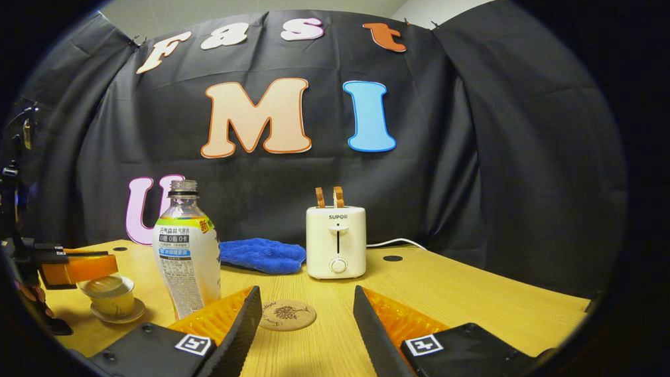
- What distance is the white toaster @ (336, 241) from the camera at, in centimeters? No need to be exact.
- approximately 49 cm
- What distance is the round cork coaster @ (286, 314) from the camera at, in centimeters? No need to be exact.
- approximately 30 cm
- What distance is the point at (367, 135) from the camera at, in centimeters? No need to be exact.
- approximately 83 cm
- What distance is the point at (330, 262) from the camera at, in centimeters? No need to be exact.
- approximately 48 cm
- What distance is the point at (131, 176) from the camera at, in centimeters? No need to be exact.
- approximately 66 cm
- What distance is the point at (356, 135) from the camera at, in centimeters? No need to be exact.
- approximately 82 cm
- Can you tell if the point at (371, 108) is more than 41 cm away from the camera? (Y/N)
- Y
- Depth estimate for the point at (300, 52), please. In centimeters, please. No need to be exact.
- approximately 82 cm
